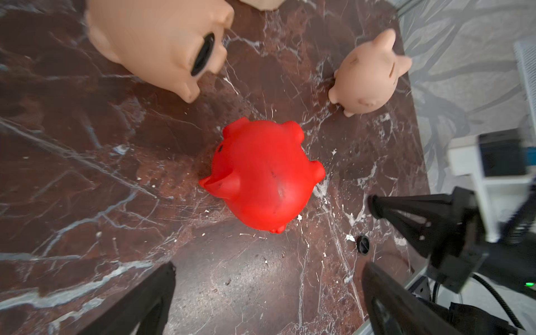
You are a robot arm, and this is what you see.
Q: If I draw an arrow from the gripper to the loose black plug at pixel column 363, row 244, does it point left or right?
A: Right.
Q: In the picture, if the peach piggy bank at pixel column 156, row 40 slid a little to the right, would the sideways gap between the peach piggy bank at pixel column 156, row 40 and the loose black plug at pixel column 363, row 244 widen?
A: No.
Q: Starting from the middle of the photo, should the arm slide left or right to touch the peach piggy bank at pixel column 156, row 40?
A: Left.
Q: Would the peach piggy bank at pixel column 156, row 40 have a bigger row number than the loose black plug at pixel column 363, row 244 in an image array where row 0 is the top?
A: No.
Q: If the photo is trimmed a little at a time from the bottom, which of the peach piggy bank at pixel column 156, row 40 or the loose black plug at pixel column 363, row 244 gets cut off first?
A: The loose black plug.
